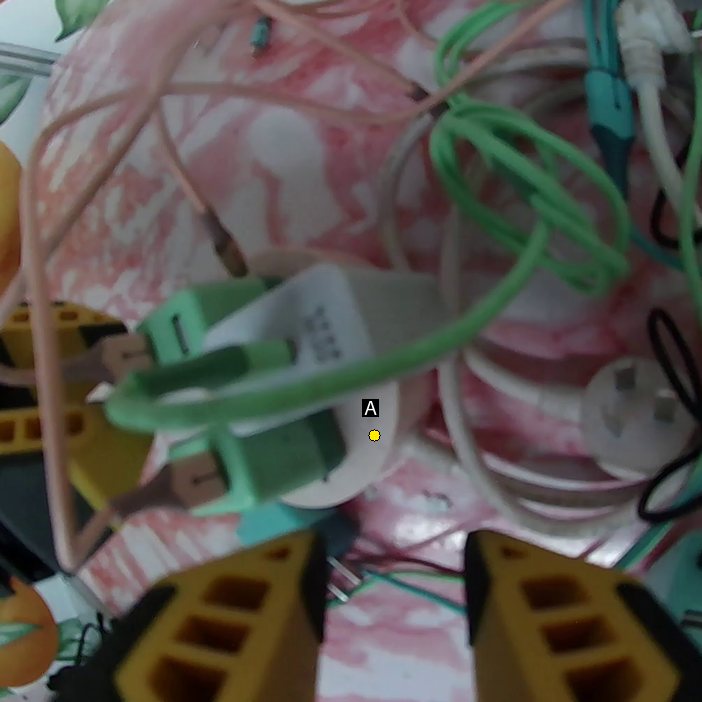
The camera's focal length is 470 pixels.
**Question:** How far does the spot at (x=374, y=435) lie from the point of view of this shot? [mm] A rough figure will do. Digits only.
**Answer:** 148

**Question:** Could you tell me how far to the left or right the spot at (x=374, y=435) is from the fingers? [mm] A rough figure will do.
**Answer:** left 9

